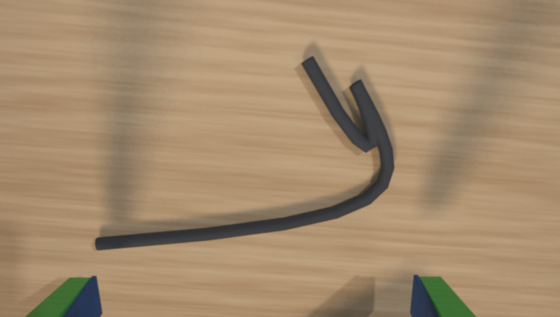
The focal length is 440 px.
| depth at the spot at pixel (506, 116) | 145 mm. |
| depth difference (the spot at pixel (236, 302) farther than the spot at pixel (28, 90)) | 24 mm. |
| the spot at pixel (236, 302)–the spot at pixel (251, 203) distance | 39 mm. |
| the spot at pixel (319, 49) → the spot at pixel (28, 90) length | 92 mm. |
